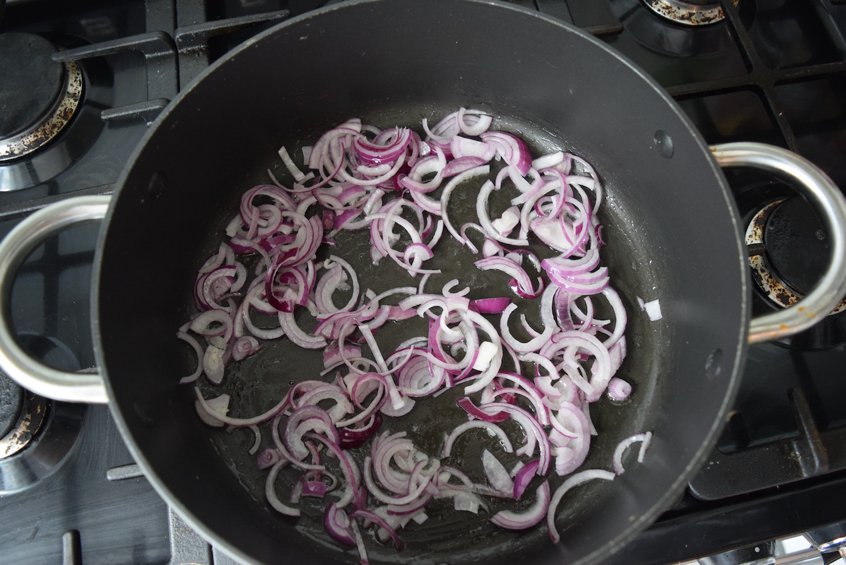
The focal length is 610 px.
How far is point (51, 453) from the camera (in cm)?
32.9
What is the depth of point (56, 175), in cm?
36.3
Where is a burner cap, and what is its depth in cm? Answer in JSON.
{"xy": [796, 245], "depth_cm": 33.8}
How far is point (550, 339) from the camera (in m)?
0.372
